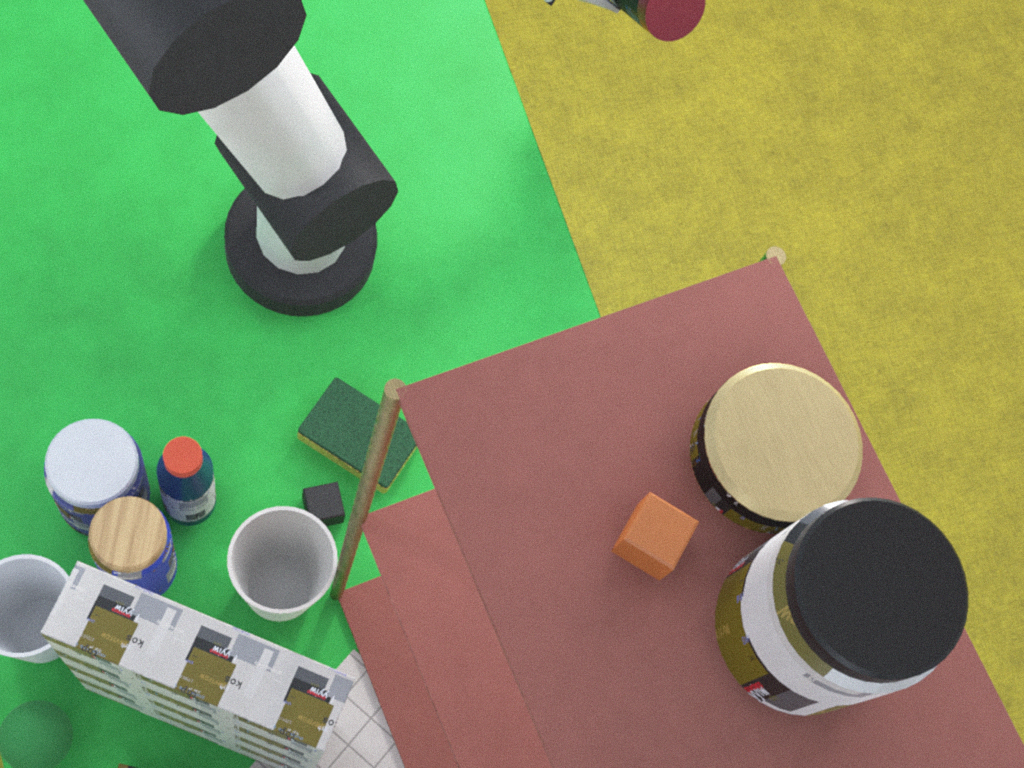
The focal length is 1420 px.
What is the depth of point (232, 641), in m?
0.944
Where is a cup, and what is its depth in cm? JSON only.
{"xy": [282, 562], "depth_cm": 124.5}
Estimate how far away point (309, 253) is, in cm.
120.0
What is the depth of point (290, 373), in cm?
130.7
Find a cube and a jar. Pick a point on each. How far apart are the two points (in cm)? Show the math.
Cube: at (324, 503), depth: about 124.1 cm
Jar: at (93, 470), depth: about 113.8 cm
Difference in the image plane: about 17.4 cm
Depth difference = 124.1 - 113.8 = 10.3 cm
Total distance = sqrt(difference in the image plane^2 + depth difference^2) = sqrt(17.4^2 + 10.3^2) = 20.2 cm
